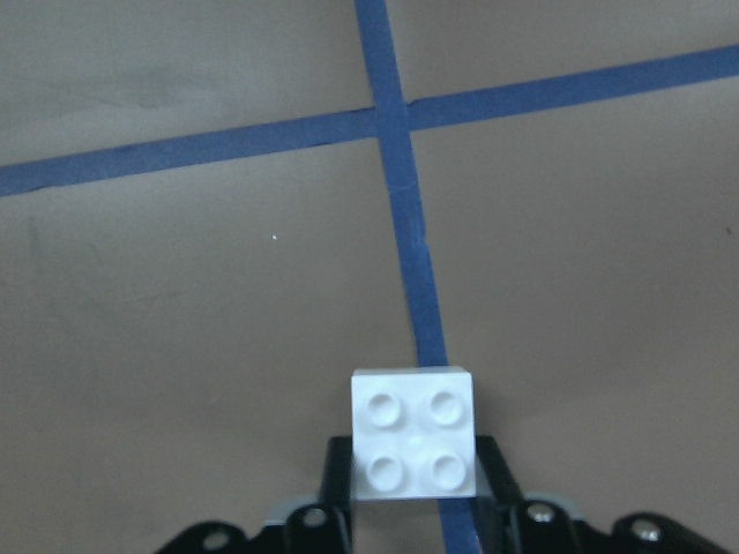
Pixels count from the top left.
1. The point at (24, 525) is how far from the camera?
6.4 in
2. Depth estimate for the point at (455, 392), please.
5.5 in
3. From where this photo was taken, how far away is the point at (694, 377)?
6.2 in
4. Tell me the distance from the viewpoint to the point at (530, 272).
6.4 in
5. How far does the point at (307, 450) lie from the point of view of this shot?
6.4 in
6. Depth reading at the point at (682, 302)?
6.3 in
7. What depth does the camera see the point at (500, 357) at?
6.4 in
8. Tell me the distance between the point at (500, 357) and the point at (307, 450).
2.5 in
